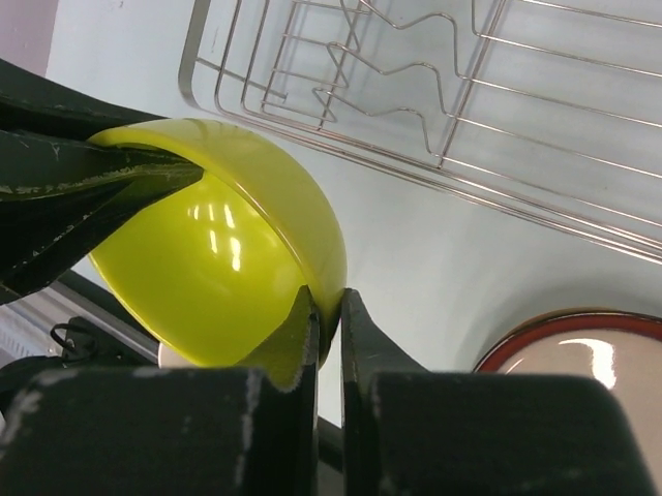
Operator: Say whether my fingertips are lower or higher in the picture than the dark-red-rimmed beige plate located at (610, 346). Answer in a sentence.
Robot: In the picture, the fingertips appear higher than the dark-red-rimmed beige plate located at (610, 346).
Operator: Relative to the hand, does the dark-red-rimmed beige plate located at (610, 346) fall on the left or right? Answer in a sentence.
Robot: The answer is right.
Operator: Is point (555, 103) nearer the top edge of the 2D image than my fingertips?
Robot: Yes.
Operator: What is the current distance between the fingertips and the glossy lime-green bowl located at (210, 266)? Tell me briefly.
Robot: approx 2.6 inches
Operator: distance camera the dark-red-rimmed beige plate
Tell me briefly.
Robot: Somewhere near 11.1 inches.
